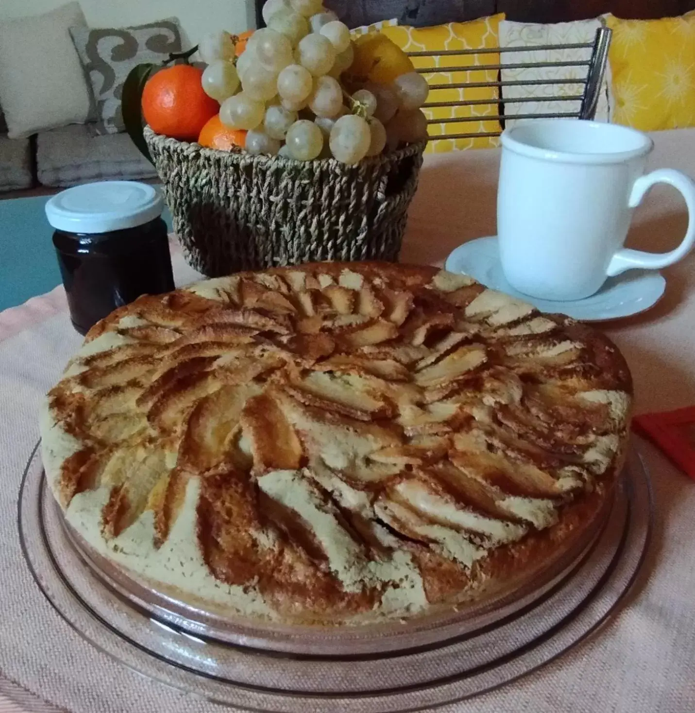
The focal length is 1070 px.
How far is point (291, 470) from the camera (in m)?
0.51
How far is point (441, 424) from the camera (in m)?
0.53
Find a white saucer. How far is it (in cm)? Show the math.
Position in the image: (587, 309)
Edge pixels: (446, 262), (656, 302)
Size in pixels = √((656 − 446)² + (302 − 262)²) = 214 px
Physical size ≈ 14.1 cm
Distance from the camera = focal length × physical size ÷ size in pixels = 1070 × 14.1 ÷ 214 = 70.5 cm
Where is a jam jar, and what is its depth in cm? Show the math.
Position in the image: (110, 246)
Edge pixels: (104, 316), (114, 182)
Size in pixels = √((114 − 104)² + (316 − 182)²) = 134 px
Physical size ≈ 8.2 cm
Distance from the camera = focal length × physical size ÷ size in pixels = 1070 × 8.2 ÷ 134 = 65.5 cm
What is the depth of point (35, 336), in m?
0.69
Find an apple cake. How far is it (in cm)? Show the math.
Position in the image: (336, 442)
Edge pixels: (45, 450), (627, 429)
Size in pixels = √((627 − 45)² + (450 − 429)²) = 582 px
Physical size ≈ 28.5 cm
Distance from the camera = focal length × physical size ÷ size in pixels = 1070 × 28.5 ÷ 582 = 52.4 cm
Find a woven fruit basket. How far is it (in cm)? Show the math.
Position in the image: (283, 206)
Edge pixels: (165, 199), (407, 210)
Size in pixels = √((407 − 165)² + (210 − 199)²) = 242 px
Physical size ≈ 15.4 cm
Distance from the camera = focal length × physical size ÷ size in pixels = 1070 × 15.4 ÷ 242 = 68.1 cm
